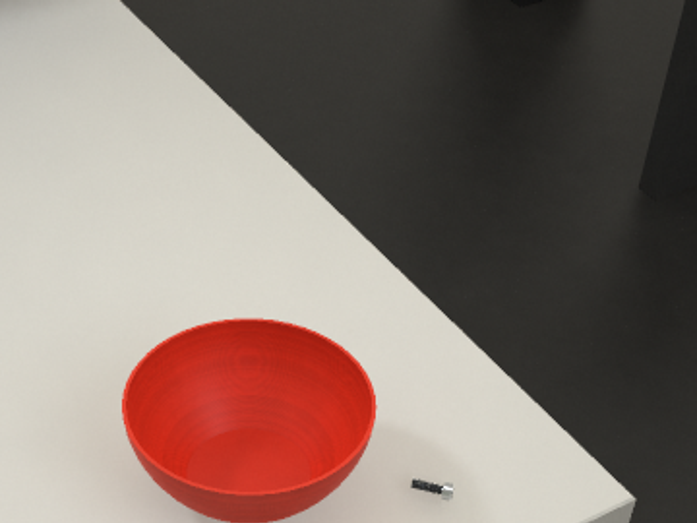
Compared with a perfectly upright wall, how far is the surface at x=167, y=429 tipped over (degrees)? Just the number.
37

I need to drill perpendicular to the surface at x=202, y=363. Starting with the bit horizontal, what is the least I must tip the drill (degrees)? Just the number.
24

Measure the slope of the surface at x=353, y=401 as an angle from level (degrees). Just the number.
69

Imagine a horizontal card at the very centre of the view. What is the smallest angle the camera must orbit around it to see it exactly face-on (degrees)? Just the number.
53

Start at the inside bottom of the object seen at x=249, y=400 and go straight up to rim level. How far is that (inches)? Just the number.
2.8

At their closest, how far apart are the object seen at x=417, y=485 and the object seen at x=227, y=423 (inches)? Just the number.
2.0

